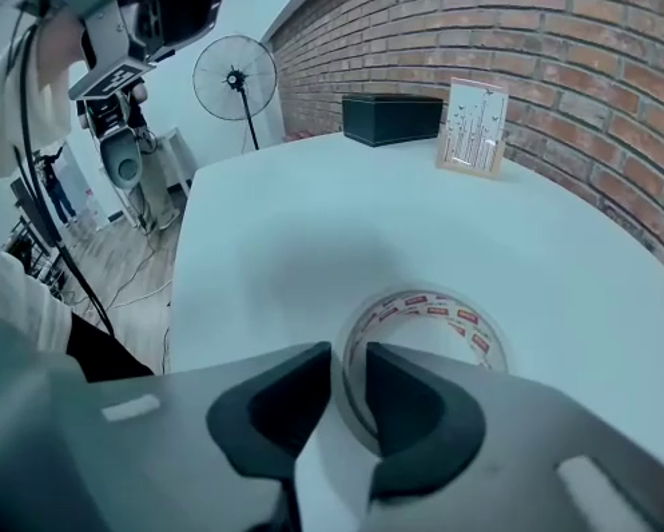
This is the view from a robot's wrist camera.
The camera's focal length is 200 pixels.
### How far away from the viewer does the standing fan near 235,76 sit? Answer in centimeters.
133

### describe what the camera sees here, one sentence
A gripper with dark fingertips is reaching over a roll of tape on a white table, with a dark box and a small framed picture near a brick-patterned wall in the back.

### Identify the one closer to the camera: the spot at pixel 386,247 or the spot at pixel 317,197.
spot at pixel 386,247

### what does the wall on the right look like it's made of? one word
Brick

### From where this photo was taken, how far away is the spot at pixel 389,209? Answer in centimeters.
22

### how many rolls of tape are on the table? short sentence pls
There is one roll of tape on the table.

